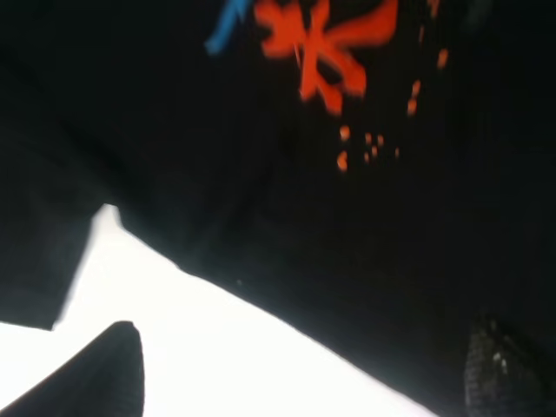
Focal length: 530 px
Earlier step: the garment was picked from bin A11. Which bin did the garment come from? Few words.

Bin A11

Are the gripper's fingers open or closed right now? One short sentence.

The gripper's fingers are open.

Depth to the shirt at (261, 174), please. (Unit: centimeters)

26.6 centimetres

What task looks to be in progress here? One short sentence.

The gripper seems to be handling or folding a piece of clothing.

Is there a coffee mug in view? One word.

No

